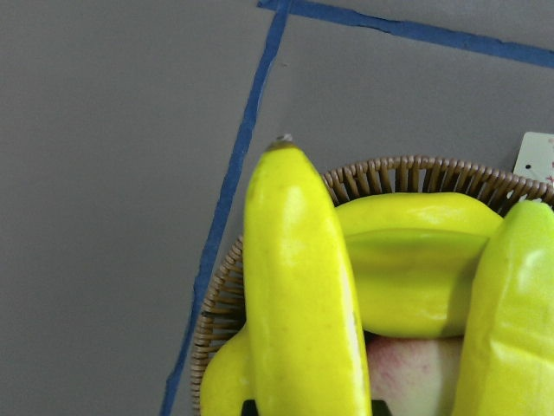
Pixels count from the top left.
Question: Out of the spot at pixel (x=228, y=322) and the spot at pixel (x=74, y=83), which one is the farther away?
(1) the spot at pixel (x=74, y=83) (2) the spot at pixel (x=228, y=322)
Answer: (1) the spot at pixel (x=74, y=83)

Question: which is deeper the spot at pixel (x=505, y=388) or the spot at pixel (x=172, y=140)
(1) the spot at pixel (x=505, y=388) (2) the spot at pixel (x=172, y=140)
Answer: (2) the spot at pixel (x=172, y=140)

Question: Roughly how far is the spot at pixel (x=171, y=130) from the spot at pixel (x=228, y=322) in the actual scene?
(1) 6.3 cm (2) 28.5 cm (3) 13.4 cm (4) 60.9 cm
Answer: (3) 13.4 cm

Question: From where this photo was taken, how far away is the spot at pixel (x=218, y=221)?
(1) 47.5 cm (2) 84.9 cm (3) 14.9 cm (4) 26.6 cm
Answer: (4) 26.6 cm

Question: Tell me how far into the scene the spot at pixel (x=240, y=165) sits, measured from the camera.
(1) 26.4 cm (2) 17.1 cm (3) 11.1 cm (4) 7.2 cm
Answer: (1) 26.4 cm

Question: What's the z-distance of the spot at pixel (x=171, y=130) from the camera?
(1) 27.3 cm (2) 42.2 cm
Answer: (1) 27.3 cm

Question: What distance is there between the spot at pixel (x=505, y=388) and the spot at pixel (x=172, y=140)?
(1) 22.9 cm (2) 91.8 cm (3) 45.8 cm (4) 11.4 cm
Answer: (1) 22.9 cm

